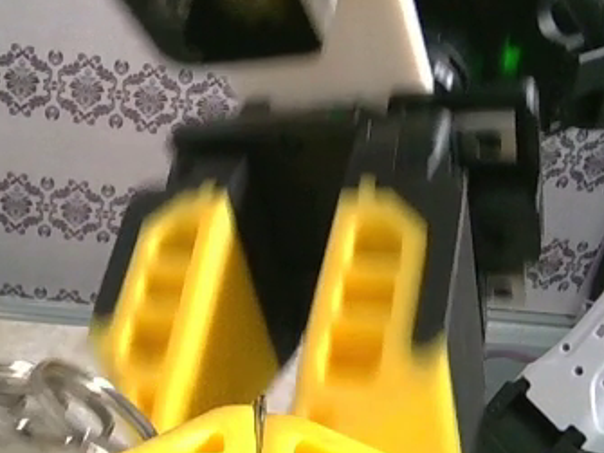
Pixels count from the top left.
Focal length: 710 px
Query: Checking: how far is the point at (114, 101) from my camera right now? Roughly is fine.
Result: Approximately 66 cm
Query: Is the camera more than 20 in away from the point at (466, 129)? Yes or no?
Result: No
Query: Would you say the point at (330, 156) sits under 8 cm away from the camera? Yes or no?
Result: No
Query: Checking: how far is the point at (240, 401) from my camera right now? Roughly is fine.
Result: Approximately 17 cm
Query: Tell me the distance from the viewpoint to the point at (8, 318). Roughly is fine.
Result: Approximately 67 cm
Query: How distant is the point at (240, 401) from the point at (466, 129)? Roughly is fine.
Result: Approximately 8 cm
